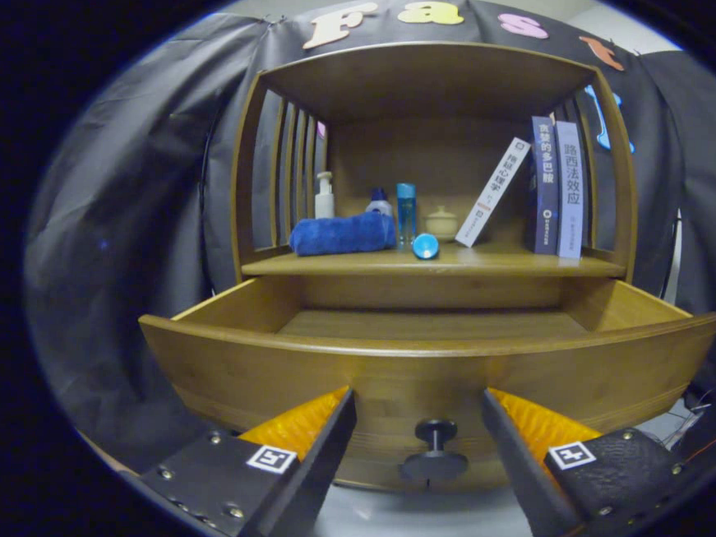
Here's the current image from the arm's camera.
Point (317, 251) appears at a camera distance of 418 millimeters.
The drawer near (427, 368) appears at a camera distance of 129 millimeters.
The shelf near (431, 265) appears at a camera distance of 295 millimeters.
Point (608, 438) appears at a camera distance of 41 millimeters.
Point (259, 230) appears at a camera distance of 736 millimeters.
